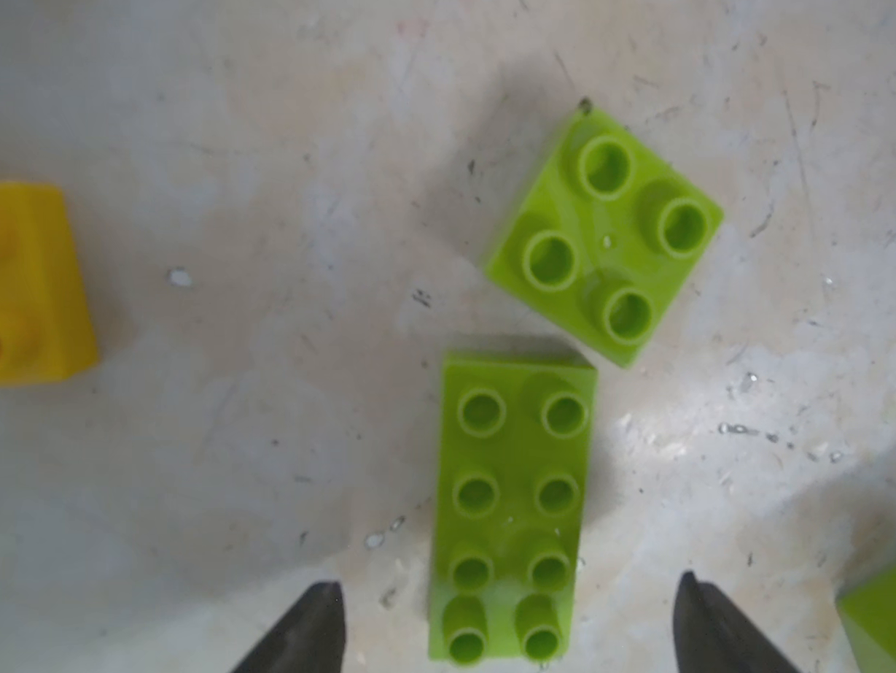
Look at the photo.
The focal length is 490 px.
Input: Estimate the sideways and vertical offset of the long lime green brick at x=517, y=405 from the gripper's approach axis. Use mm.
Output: 3mm to the right; 32mm up
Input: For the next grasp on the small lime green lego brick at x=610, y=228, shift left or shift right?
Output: Right
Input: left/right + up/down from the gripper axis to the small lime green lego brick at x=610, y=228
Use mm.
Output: 18mm to the right; 64mm up
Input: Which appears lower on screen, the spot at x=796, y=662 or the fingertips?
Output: The spot at x=796, y=662
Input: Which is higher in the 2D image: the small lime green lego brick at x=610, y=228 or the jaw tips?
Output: The small lime green lego brick at x=610, y=228
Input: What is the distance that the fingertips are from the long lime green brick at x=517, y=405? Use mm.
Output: 35mm
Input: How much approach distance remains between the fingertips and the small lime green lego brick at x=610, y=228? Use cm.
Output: 1.6cm
